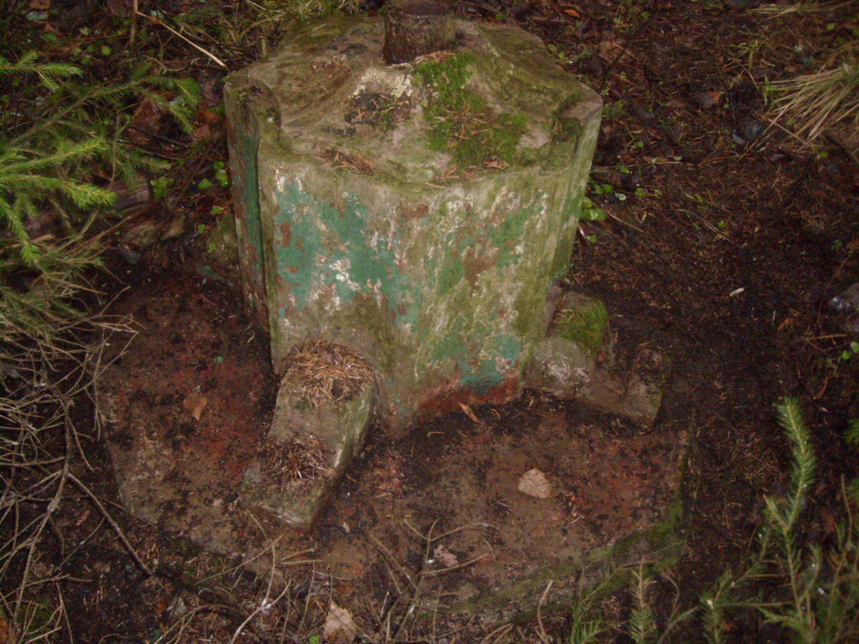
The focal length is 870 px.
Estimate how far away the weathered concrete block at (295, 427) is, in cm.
147.8
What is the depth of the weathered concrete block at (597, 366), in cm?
167.8
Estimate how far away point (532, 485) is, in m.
1.510
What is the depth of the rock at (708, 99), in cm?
261.5
